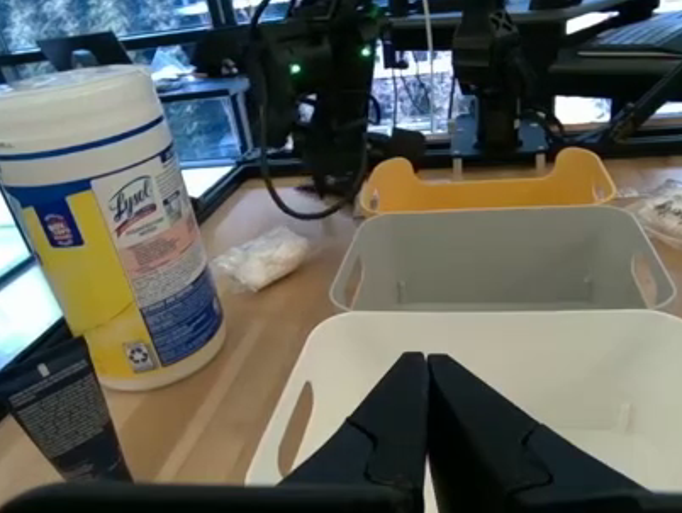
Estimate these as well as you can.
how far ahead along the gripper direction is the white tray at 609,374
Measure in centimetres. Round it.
16

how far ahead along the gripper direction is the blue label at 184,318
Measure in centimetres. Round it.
26

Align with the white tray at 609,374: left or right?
right

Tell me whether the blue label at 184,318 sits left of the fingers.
Yes.

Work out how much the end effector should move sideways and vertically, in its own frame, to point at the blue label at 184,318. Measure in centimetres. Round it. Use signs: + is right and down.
-15, 10

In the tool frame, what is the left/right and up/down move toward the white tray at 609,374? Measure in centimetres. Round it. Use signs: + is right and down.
12, 9

